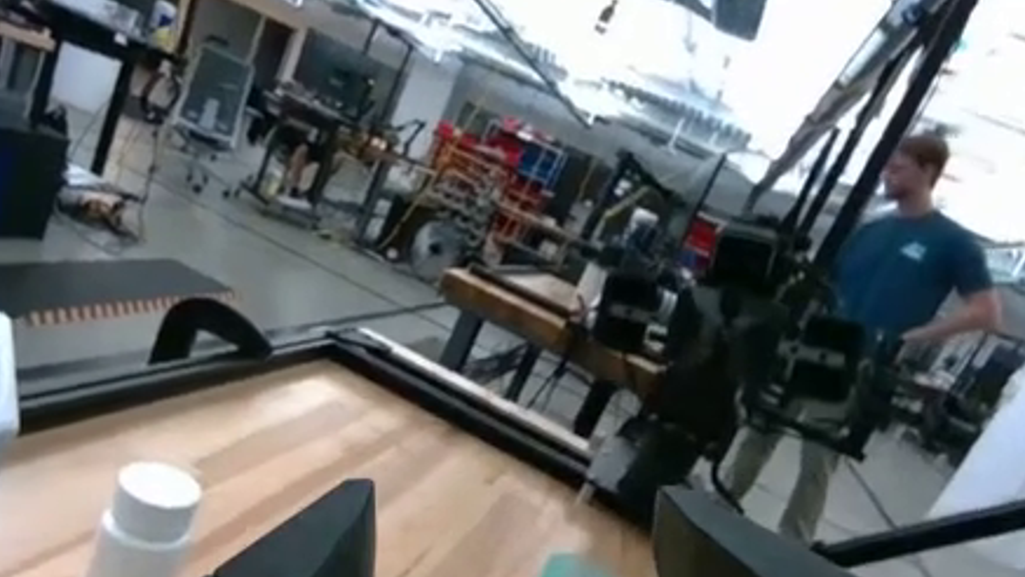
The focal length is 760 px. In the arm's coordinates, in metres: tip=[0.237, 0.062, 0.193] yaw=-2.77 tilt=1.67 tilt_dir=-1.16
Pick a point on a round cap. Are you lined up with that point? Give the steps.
Round cap: pixel (158, 496)
Going straight down, the gripper lands: below the picture
Offset right in the picture ≈ -0.100 m
Offset up in the picture ≈ 0.207 m
Picture right, in the arm's axes = (cos(yaw), sin(yaw)) = (cos(-2.77), sin(-2.77)) = (-0.932, -0.363)
Picture up, in the arm's axes = (-sin(yaw), cos(yaw)) = (0.363, -0.932)
Move = offset right · picture right + offset up · picture up = -0.100 · (-0.932, -0.363) + 0.207 · (0.363, -0.932) = (0.168, -0.157) m
Target = tip + move = (0.237, 0.062) + (0.168, -0.157) = (0.405, -0.095) m
Length of the move = √(0.168² + (-0.157)²) = 0.230 m
Lined up (within 0.02 m)? 0.230 ≥ 0.02, so no
